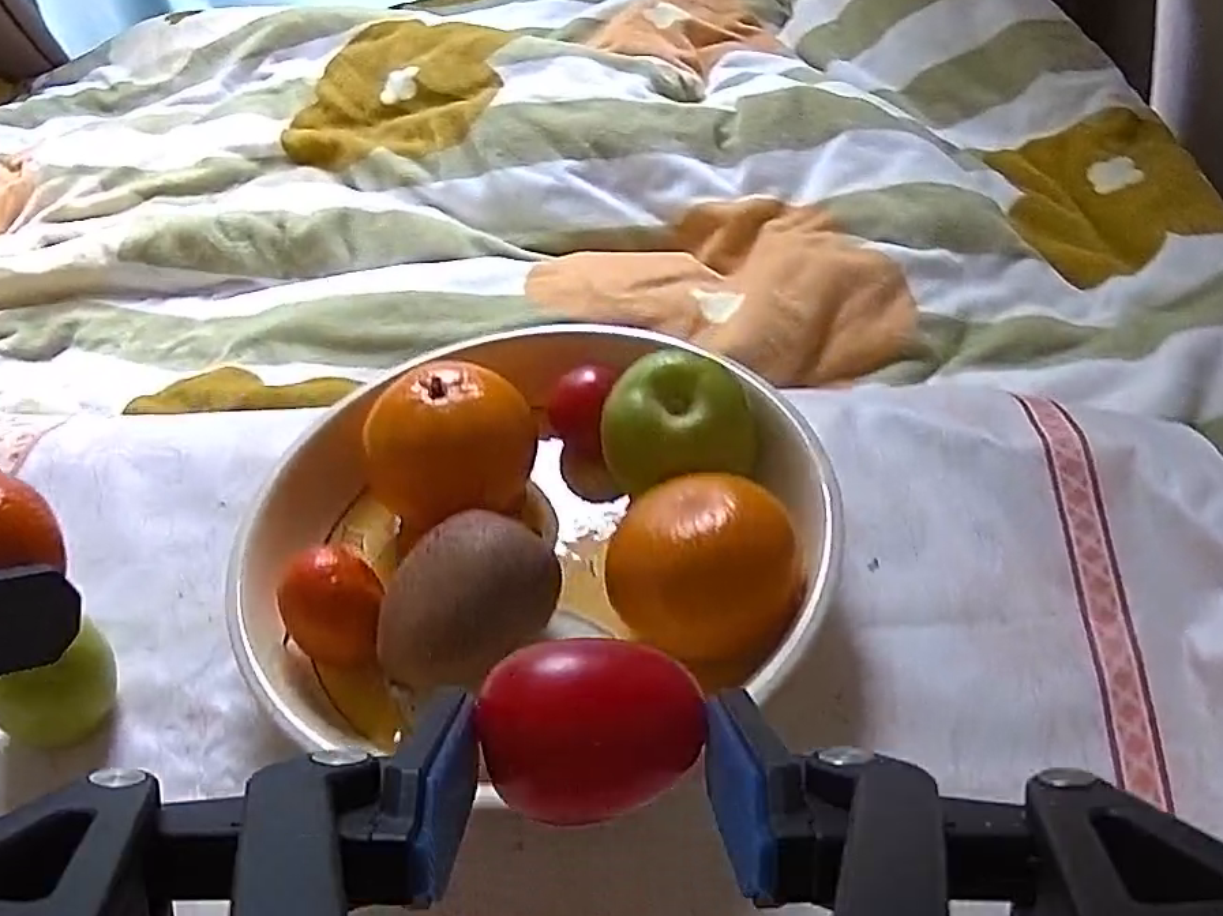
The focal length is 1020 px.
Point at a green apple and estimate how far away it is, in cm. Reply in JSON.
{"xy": [678, 412], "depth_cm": 33.0}
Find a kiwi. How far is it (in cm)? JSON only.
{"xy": [473, 589], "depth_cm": 29.3}
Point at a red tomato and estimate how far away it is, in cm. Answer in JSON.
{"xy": [586, 725], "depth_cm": 13.4}
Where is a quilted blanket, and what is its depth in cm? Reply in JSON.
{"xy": [867, 165], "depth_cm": 77.5}
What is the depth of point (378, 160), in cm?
91.8
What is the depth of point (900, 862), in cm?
7.7
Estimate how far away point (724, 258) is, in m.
0.78
